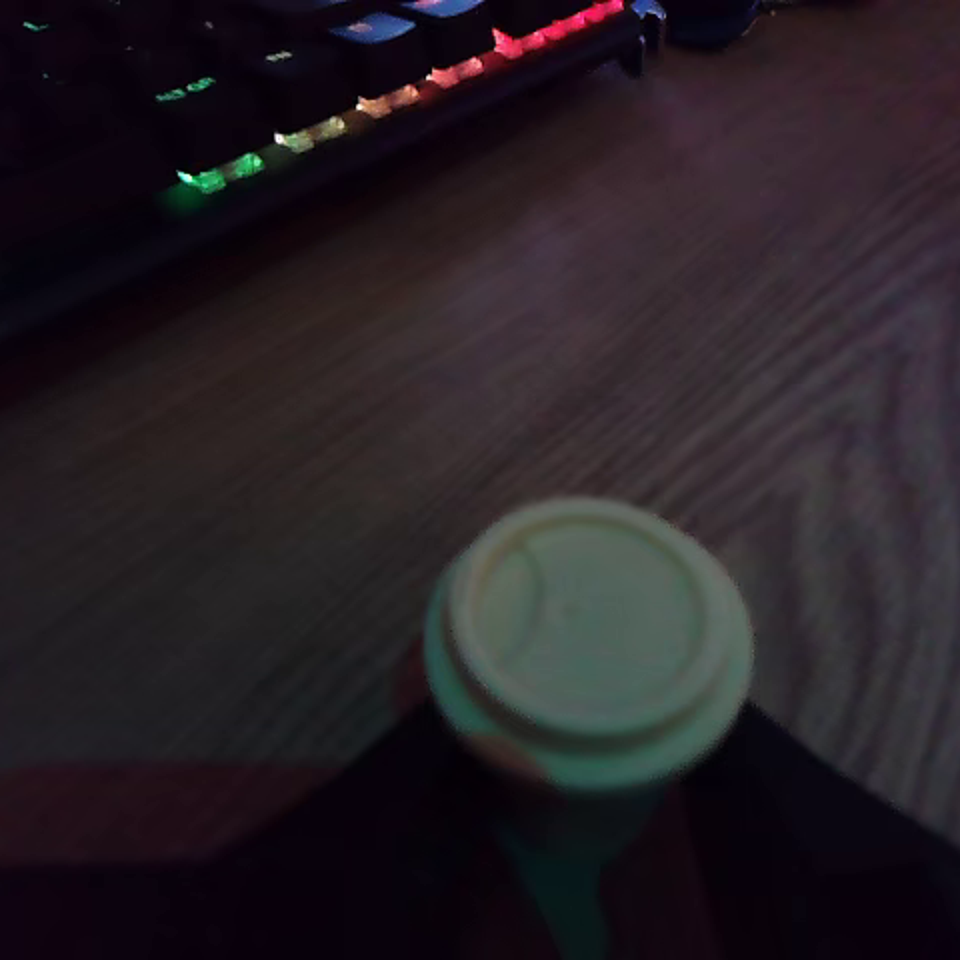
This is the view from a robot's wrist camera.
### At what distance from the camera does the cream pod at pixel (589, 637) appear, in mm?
Roughly 97 millimeters

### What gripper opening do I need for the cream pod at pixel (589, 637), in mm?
Roughly 35 millimeters

